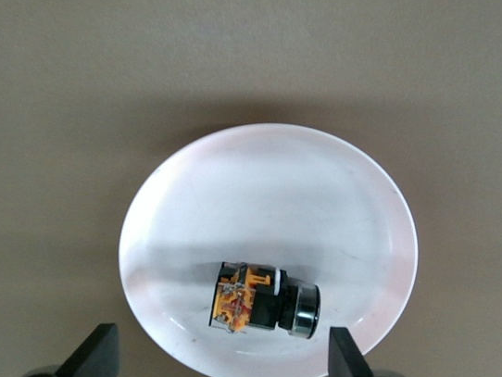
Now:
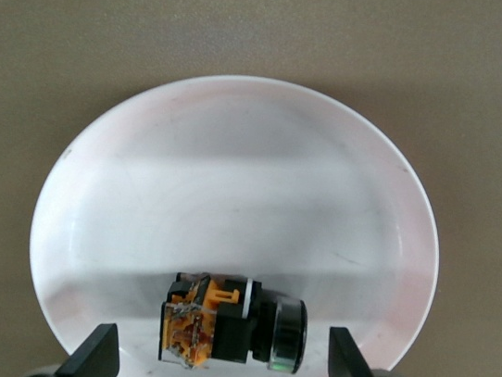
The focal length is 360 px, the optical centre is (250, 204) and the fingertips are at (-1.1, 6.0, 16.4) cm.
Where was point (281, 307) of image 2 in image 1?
[301, 290]
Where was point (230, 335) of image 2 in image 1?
[263, 308]
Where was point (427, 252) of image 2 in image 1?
[409, 252]
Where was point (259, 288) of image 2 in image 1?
[285, 275]
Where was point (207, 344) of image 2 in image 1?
[246, 314]
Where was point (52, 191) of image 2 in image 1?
[140, 199]
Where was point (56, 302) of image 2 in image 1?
[132, 280]
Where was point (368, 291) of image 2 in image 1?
[365, 279]
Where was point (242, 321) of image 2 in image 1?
[274, 297]
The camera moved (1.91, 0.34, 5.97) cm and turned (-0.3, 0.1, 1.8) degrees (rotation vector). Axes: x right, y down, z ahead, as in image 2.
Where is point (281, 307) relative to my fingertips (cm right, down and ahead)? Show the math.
Same point in image 1: (301, 290)
Lens distortion: small
Without the rotation = (301, 290) rotated by (0.3, -0.1, -1.8) degrees = (303, 286)
Shift in x = 303 - 281 = 22 px
Pixels from centre = 303 - 250 = 53 px
Depth = (focal length * move right - pixels from centre * move ahead) / shift = (360 * 1.91 - 53 * 5.97) / 22 = (687.6 - 316.41) / 22 = 371.19 / 22 = 16.9 cm
Right of the camera = (x - centre x) * depth / focal length = (281 - 250) * 16.9 / 360 = 1.5 cm
Down from the camera = (y - centre y) * depth / focal length = (307 - 204) * 16.9 / 360 = 4.8 cm
From the fingertips = (right, down, depth) - fingertips = (1.5, 4.8, 16.9) - (-1.1, 6.0, 16.4) = (2.6, -1.2, 0.5) cm
Between the fingers? maybe
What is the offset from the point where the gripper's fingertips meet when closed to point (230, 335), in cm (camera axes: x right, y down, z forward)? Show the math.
Same point in image 1: (263, 308)
Lens distortion: small
Without the rotation = (263, 308) rotated by (0.3, -0.1, -1.8) degrees = (266, 306)
Shift in x = 266 - 230 = 36 px
Pixels from centre = 266 - 250 = 16 px
Depth = (focal length * move right - pixels from centre * move ahead) / shift = (360 * 1.91 - 16 * 5.97) / 36 = (687.6 - 95.52) / 36 = 592.08 / 36 = 16.4 cm
Right of the camera = (x - centre x) * depth / focal length = (230 - 250) * 16.4 / 360 = -0.9 cm
Down from the camera = (y - centre y) * depth / focal length = (335 - 204) * 16.4 / 360 = 6.0 cm
From the fingertips = (right, down, depth) - fingertips = (-0.9, 6.0, 16.4) - (-1.1, 6.0, 16.4) = (0.2, 0.0, 0.0) cm
Between the fingers? yes
